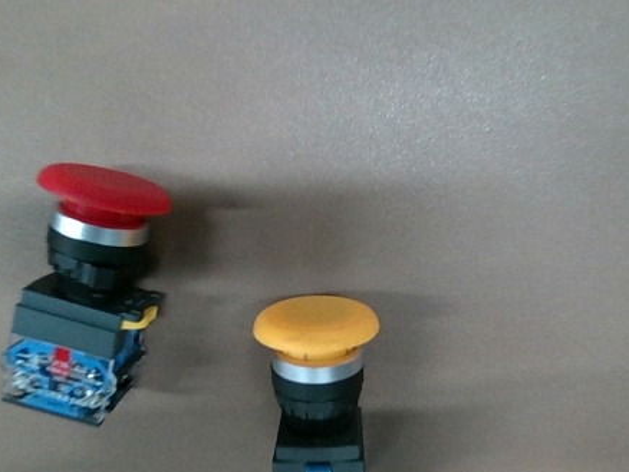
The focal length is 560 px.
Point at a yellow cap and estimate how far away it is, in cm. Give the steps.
Pixel: (313, 330)
Endpoints: (253, 330), (378, 330)
Span in pixels = 378 − 253 = 125 px
Actual span ≈ 3.8 cm
Distance = focal length × actual span / span in pixels = 560 × 3.8 / 125 = 17.0 cm
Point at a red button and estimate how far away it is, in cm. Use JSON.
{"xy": [102, 197], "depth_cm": 16.1}
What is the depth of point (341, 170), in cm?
18.8
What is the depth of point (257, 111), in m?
0.184
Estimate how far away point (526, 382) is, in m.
0.205
